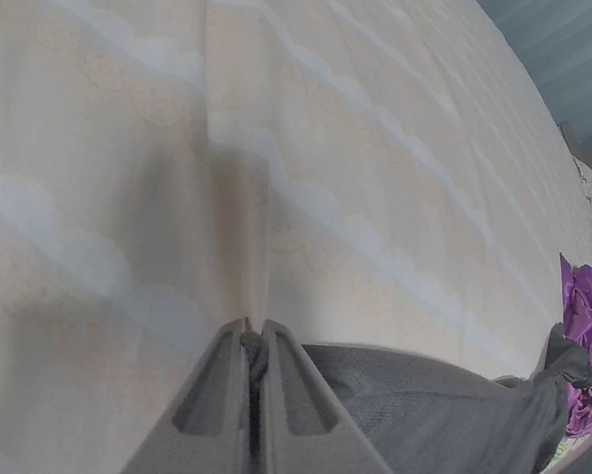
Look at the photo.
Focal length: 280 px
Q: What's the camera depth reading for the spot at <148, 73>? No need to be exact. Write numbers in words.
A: Three inches
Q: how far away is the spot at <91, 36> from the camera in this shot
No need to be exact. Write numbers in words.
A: Three inches
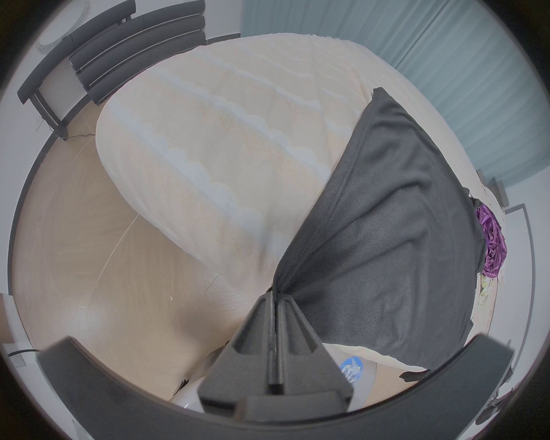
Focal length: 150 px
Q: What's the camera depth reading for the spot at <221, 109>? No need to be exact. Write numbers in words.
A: Five inches
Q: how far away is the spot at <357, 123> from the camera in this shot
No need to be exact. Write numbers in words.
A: Six inches
